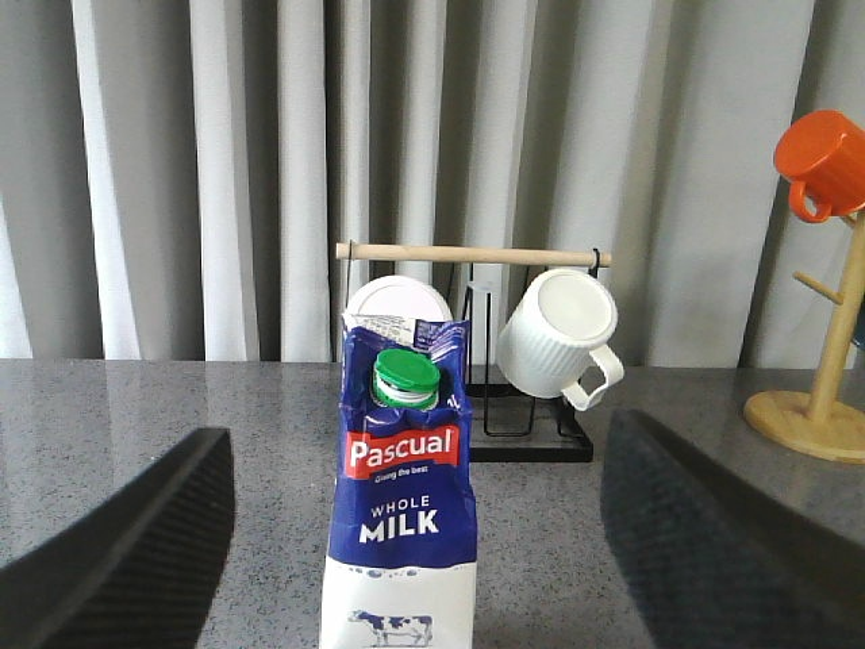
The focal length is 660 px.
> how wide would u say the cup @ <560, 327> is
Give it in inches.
The physical width of the cup @ <560, 327> comes out to 3.9 in.
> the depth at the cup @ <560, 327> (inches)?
The scene depth at the cup @ <560, 327> is 20.8 in.
